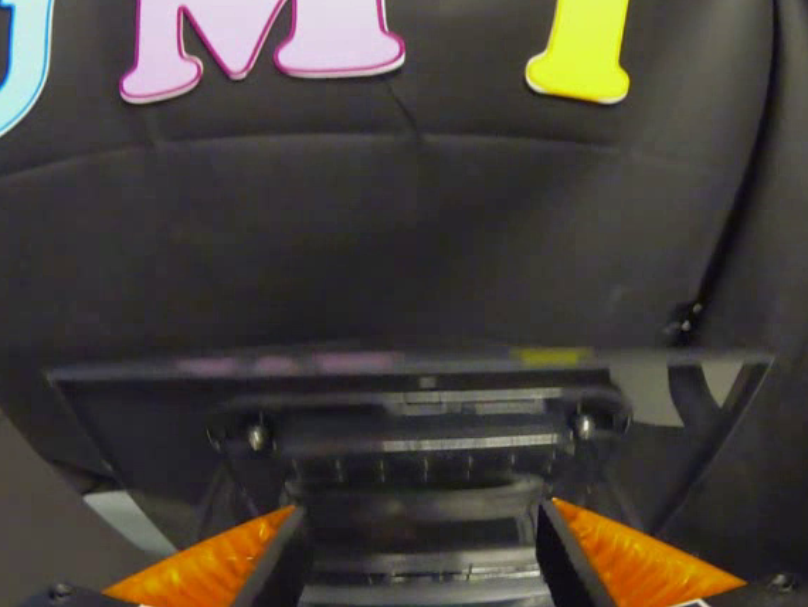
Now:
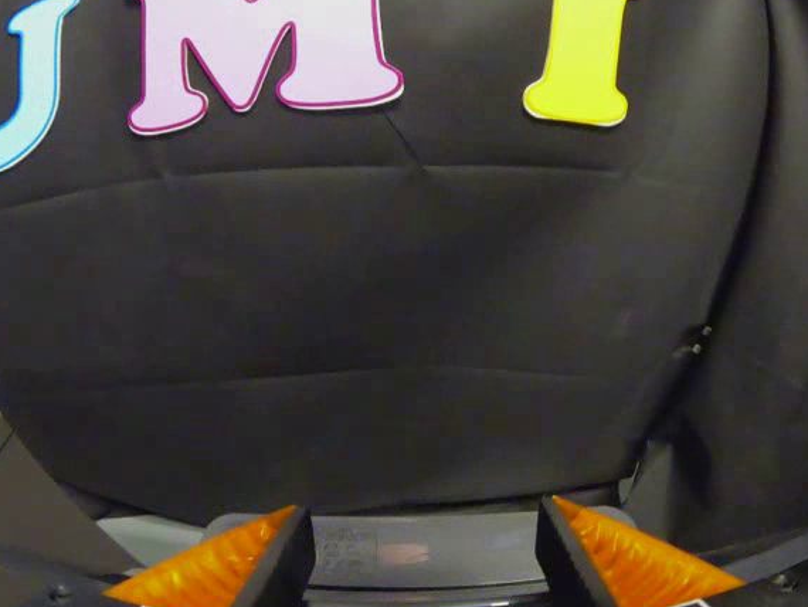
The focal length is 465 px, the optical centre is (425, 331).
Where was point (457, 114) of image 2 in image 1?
[458, 84]
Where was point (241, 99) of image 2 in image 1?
[238, 66]
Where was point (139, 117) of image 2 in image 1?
[131, 84]
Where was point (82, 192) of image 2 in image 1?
[71, 161]
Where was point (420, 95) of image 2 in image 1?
[421, 64]
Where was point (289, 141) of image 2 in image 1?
[286, 108]
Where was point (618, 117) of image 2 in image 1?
[620, 93]
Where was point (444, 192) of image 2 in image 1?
[441, 163]
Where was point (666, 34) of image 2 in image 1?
[672, 17]
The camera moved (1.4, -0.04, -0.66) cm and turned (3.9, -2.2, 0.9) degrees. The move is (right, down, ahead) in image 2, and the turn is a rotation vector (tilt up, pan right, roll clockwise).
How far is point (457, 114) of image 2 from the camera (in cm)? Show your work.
Same point in image 1: (458, 84)
Lens distortion: too large to triangulate
Depth: about 49.5 cm
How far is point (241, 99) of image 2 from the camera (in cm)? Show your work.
Same point in image 1: (238, 66)
Lens distortion: too large to triangulate
Depth: about 45.0 cm
